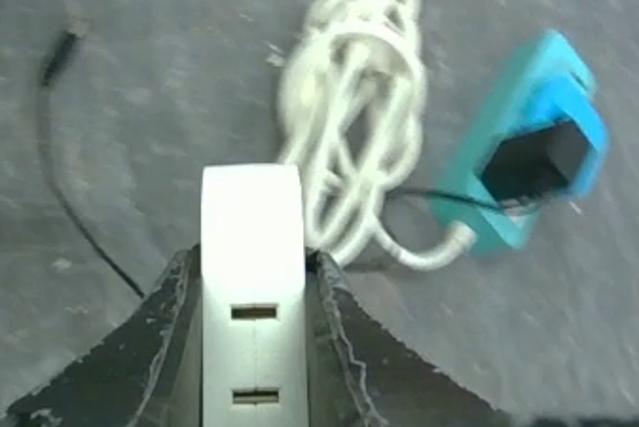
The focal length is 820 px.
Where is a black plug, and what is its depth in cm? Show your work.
Position in the image: (533, 166)
Edges: (482, 182), (590, 146)
Size in the image = √((590 − 482)² + (182 − 146)²) = 114 px
True size ≈ 5.8 cm
Depth = focal length × true size ÷ size in the image = 820 × 5.8 ÷ 114 = 41.7 cm
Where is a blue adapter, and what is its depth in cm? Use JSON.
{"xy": [539, 99], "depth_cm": 47.8}
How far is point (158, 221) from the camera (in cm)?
36.7
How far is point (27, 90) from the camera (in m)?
0.35
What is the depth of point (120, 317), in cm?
34.7
